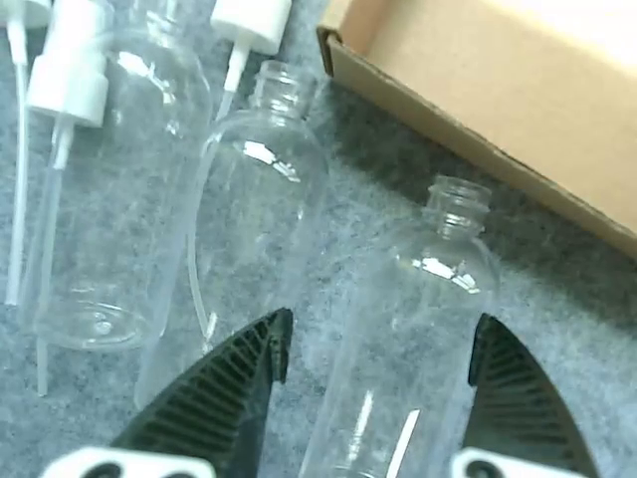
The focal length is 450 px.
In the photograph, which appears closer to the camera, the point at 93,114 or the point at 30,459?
the point at 93,114

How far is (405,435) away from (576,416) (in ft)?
0.197

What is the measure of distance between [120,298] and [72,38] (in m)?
0.090

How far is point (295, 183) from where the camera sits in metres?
0.160

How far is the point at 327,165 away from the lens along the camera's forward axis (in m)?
0.158

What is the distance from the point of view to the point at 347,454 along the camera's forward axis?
165 mm

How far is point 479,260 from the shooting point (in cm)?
15.5

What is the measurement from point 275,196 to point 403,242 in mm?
48

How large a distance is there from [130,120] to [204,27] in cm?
4.2

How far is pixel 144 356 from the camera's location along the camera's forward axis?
168 millimetres

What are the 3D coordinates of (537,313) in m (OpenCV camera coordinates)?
(0.072, 0.026, 0.156)

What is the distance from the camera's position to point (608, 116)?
149 mm

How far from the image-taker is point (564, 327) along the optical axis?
0.511 ft

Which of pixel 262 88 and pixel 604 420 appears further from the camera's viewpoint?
pixel 604 420

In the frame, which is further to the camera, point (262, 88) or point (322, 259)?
point (322, 259)

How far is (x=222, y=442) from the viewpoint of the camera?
0.083 meters

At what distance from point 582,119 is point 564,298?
0.198 ft

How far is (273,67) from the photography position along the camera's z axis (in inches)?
5.78

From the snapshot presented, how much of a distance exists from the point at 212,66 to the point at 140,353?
0.108 meters

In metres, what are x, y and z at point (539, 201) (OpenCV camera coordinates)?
(0.070, -0.013, 0.150)

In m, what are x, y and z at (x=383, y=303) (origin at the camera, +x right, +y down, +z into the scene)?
(0.019, 0.023, 0.160)
